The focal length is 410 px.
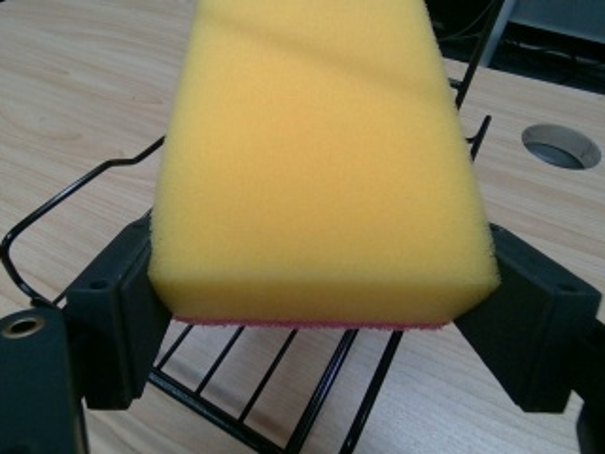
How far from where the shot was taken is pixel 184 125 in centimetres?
8.8

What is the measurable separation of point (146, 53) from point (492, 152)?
0.972ft

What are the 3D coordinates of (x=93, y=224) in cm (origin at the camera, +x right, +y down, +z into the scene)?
(-12.0, -0.2, 22.9)

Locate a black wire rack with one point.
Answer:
(324, 388)

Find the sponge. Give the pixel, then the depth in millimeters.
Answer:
[318, 159], 85 millimeters

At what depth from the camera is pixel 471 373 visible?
0.186 m

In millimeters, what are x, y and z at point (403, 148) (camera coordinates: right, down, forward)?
(21, -17, 88)

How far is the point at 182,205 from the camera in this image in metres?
0.079

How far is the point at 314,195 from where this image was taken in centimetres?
8.1

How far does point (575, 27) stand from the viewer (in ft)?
4.098

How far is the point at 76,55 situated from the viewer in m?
0.352

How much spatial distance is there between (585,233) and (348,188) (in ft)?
0.727

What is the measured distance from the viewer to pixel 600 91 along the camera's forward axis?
4.948ft

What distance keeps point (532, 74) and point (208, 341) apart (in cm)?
176.6

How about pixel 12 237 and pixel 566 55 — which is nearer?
pixel 12 237

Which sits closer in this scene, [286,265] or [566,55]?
[286,265]

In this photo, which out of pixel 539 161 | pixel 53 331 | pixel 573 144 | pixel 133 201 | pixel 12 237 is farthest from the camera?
pixel 573 144

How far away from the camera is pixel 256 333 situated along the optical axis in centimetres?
19.1

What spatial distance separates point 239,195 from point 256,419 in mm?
121
